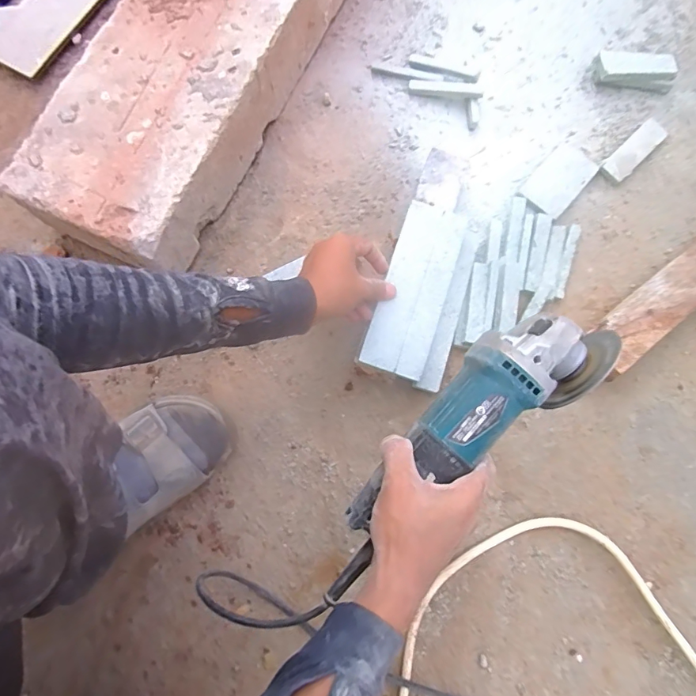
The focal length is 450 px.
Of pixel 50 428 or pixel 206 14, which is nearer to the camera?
pixel 50 428

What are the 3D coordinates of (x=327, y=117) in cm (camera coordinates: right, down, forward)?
(-2.9, -31.6, 61.6)

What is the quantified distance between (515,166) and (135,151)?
464mm

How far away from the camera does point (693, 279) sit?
509 millimetres

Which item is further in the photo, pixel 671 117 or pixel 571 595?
pixel 671 117

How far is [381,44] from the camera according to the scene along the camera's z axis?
64.1 centimetres

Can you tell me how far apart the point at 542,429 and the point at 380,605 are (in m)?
0.297

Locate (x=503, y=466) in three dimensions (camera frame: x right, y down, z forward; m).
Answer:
(0.172, 0.131, 0.498)

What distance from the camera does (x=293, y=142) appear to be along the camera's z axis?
60.8 cm

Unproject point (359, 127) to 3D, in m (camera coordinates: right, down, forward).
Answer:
(0.016, -0.300, 0.614)

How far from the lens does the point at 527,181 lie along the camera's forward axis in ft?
1.912

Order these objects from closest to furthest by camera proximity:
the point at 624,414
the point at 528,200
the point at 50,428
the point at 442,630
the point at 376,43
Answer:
the point at 50,428
the point at 442,630
the point at 624,414
the point at 528,200
the point at 376,43

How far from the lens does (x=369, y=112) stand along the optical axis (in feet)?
2.029

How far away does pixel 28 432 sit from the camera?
14.7 cm

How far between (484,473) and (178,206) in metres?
0.407

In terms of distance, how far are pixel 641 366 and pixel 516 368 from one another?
274 millimetres

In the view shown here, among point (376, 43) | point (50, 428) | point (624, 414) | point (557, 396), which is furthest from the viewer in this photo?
point (376, 43)

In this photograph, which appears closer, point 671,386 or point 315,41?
point 671,386

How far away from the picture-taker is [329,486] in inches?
19.80

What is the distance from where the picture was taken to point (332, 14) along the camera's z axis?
0.631 meters

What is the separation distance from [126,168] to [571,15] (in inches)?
25.48

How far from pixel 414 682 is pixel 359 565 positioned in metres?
0.173

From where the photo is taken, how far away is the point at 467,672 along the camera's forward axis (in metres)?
0.455
